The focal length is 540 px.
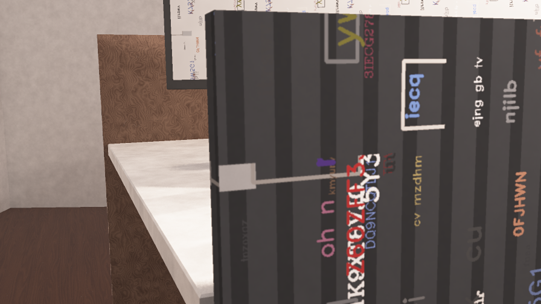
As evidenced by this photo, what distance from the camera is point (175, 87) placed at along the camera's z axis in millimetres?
669

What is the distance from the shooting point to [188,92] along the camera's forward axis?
1.425 meters

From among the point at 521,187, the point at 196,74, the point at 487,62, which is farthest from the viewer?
the point at 196,74

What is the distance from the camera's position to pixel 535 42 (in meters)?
0.337

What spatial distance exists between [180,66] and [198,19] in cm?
6.2

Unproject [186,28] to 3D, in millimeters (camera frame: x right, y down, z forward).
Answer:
(-102, -152, 656)

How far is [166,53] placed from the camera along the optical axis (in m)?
0.665

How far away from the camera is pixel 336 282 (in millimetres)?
307

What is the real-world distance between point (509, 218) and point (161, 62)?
1166mm

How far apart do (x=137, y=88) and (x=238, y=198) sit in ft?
3.808

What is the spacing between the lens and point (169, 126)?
4.658 ft

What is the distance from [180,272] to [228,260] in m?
0.191

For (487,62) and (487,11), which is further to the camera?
(487,11)

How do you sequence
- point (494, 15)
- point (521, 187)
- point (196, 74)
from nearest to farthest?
point (521, 187)
point (494, 15)
point (196, 74)

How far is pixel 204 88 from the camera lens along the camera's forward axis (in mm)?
664

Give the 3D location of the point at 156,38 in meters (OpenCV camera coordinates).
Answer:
(-0.294, -0.292, 1.380)

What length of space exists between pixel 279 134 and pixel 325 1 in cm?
38.5

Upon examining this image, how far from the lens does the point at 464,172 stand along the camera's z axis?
1.081ft

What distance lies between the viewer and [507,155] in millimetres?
340

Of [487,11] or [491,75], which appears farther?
[487,11]

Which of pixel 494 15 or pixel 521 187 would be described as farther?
pixel 494 15

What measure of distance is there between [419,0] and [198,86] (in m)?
0.279

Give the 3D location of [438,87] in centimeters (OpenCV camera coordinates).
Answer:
(9.9, -3.8, 31.6)
